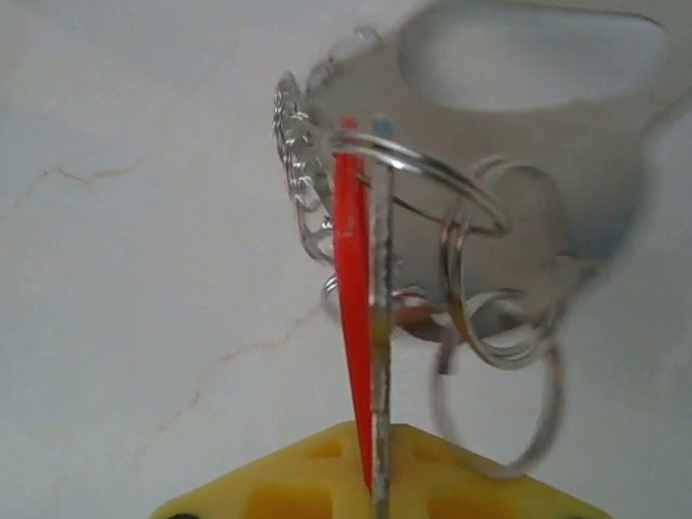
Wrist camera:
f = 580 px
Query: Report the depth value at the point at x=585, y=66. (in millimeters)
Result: 153mm
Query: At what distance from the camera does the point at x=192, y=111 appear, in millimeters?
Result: 240mm
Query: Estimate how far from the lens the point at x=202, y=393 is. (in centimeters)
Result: 20.7cm
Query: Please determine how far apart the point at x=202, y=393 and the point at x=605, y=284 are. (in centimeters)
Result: 13.9cm
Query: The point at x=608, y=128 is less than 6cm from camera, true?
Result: no
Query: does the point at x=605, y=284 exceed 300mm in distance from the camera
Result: no
